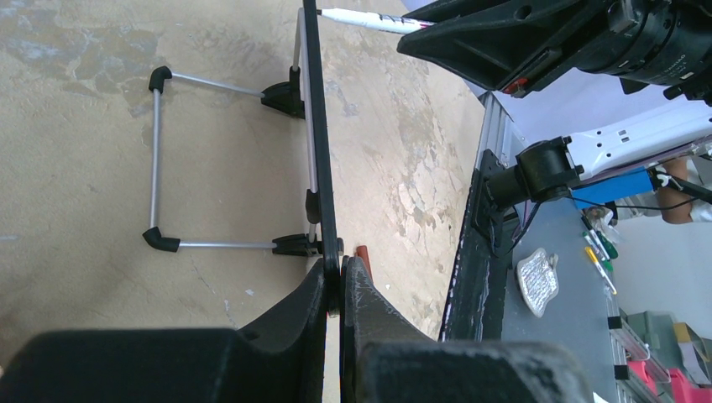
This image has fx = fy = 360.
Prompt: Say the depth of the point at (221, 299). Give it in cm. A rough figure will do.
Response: The camera is 28 centimetres from the point at (221, 299).

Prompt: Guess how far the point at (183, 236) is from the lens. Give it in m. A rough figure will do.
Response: Maybe 0.28 metres.

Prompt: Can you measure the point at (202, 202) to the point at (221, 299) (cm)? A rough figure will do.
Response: Around 8 centimetres, point to point.

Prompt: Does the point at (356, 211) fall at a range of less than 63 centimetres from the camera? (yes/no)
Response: yes

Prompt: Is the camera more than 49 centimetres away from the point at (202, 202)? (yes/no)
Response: no

